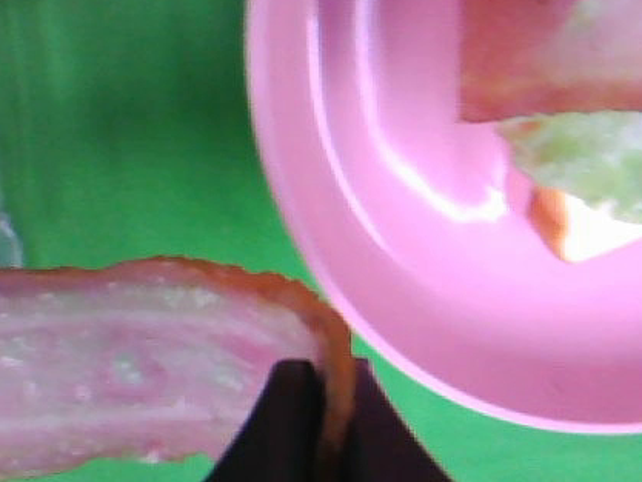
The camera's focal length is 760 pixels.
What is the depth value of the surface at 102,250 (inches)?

approximately 7.5 in

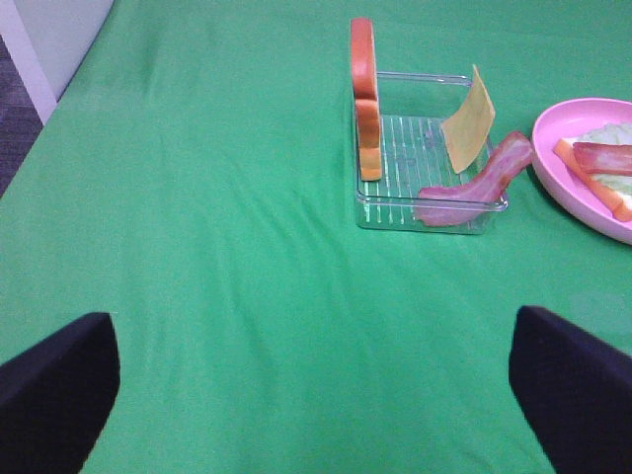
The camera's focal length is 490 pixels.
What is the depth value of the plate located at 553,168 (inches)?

approximately 20.6 in

